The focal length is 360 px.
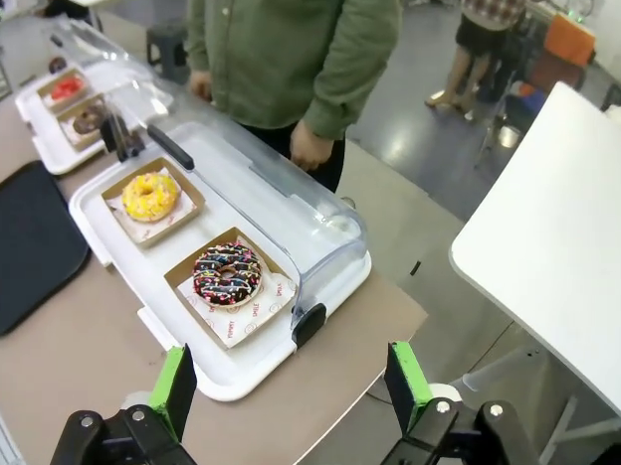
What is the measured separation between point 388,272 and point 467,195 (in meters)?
0.770

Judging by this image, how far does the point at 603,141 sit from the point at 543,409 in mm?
1142

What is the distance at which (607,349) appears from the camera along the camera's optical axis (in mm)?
495

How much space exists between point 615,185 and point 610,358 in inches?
23.62

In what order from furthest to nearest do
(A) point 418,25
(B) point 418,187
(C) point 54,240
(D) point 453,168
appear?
(A) point 418,25 > (D) point 453,168 > (B) point 418,187 > (C) point 54,240

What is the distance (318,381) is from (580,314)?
51.6 centimetres

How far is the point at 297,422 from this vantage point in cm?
40.5

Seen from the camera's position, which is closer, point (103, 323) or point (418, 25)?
point (103, 323)

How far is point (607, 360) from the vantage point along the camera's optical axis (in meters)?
0.482

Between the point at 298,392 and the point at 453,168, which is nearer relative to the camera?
the point at 298,392

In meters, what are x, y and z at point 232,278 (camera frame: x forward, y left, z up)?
(0.463, 0.103, -0.061)

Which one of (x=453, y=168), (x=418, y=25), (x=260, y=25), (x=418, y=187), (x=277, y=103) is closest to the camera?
(x=260, y=25)

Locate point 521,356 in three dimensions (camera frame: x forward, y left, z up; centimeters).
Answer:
(67.1, -47.0, -27.3)

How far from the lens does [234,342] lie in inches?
17.55

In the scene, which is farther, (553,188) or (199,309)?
(553,188)

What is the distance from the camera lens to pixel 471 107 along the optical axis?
7.743 ft

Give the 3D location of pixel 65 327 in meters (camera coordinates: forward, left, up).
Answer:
(0.434, 0.364, -0.139)

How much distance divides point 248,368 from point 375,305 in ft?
0.663

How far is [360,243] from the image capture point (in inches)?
16.37

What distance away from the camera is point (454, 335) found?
1.411 m

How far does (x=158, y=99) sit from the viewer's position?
489 mm

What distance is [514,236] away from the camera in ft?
2.053

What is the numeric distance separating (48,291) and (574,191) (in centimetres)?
113.6
